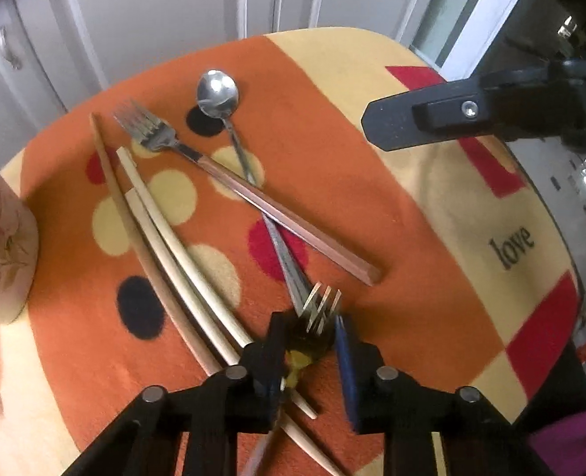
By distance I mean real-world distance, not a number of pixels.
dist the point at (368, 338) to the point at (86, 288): 6.1 inches.
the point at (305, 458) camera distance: 3.9 inches.
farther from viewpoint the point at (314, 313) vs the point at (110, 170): The point at (110, 170).
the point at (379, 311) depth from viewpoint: 5.1 inches.
